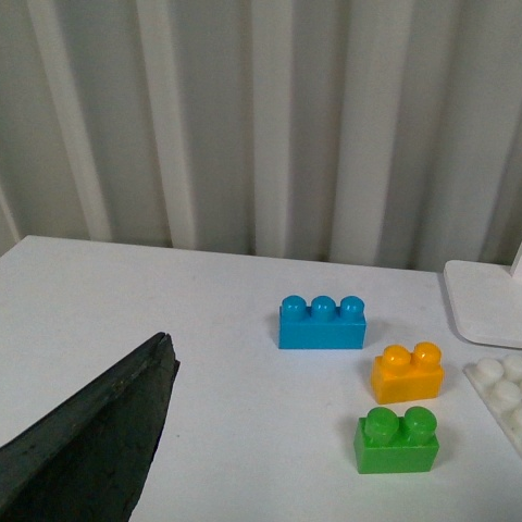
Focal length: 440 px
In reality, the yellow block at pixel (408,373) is 2.9 inches wide.
